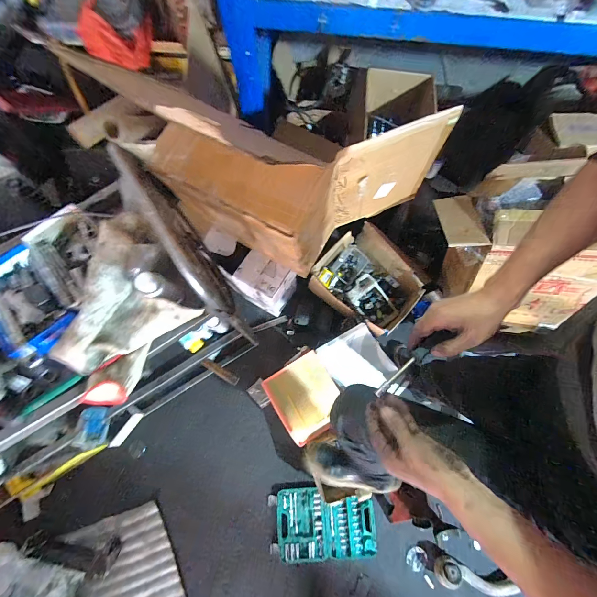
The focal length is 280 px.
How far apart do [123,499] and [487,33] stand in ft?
6.911

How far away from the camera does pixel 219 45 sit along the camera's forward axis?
95.9 cm

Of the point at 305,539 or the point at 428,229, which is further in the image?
the point at 428,229

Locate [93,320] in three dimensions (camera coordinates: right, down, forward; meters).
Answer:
(-0.381, 0.040, 0.519)

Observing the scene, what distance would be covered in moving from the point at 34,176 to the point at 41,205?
0.413ft

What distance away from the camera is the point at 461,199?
0.977m

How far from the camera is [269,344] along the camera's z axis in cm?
135.0

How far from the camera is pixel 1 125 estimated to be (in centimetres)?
112.0

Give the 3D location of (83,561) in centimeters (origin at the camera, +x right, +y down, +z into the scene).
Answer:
(-83.8, 102.5, 108.8)

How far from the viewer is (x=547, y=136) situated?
987 mm

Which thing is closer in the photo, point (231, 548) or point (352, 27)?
point (352, 27)

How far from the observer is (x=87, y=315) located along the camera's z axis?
516 mm

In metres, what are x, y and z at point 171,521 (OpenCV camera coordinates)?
(-0.545, 0.953, 1.194)

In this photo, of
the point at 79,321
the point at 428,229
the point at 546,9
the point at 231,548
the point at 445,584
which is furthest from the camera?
the point at 428,229

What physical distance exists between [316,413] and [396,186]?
89.6 cm

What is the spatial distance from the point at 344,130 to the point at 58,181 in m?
1.380

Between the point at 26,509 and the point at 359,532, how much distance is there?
1.333m

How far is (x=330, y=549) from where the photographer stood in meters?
1.110

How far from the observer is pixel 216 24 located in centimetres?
92.7

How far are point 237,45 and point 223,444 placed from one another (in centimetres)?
152.1

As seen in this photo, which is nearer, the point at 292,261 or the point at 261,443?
the point at 292,261

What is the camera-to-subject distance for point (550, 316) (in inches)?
42.46

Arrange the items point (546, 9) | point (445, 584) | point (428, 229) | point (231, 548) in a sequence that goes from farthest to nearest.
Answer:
point (428, 229) > point (231, 548) > point (445, 584) > point (546, 9)
